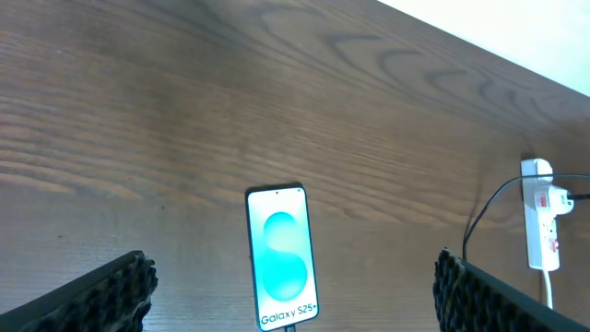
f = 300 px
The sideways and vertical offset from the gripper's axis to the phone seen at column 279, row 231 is 2.0 centimeters left and 15.0 centimeters down.
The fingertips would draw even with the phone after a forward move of 21.1 centimeters.
